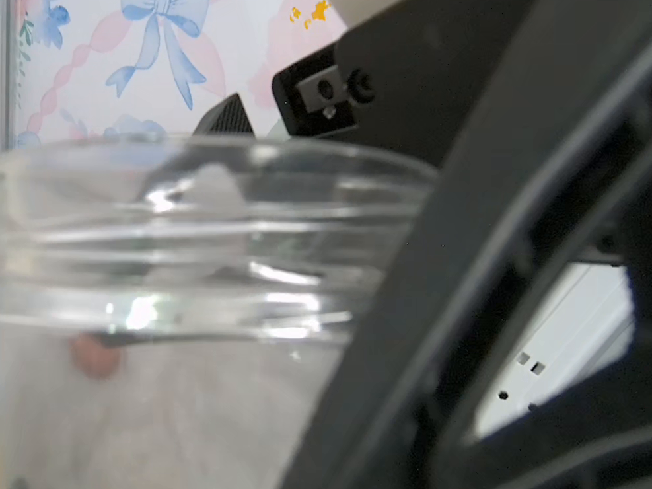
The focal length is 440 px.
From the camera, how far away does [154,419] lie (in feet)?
0.245

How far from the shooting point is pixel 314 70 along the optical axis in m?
0.140

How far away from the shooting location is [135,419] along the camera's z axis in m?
0.075

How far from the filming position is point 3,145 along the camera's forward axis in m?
0.682

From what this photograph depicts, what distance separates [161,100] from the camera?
0.638 meters

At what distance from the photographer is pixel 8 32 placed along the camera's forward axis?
62.4cm

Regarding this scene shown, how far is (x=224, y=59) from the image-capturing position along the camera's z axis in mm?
607

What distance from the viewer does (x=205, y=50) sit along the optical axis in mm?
608
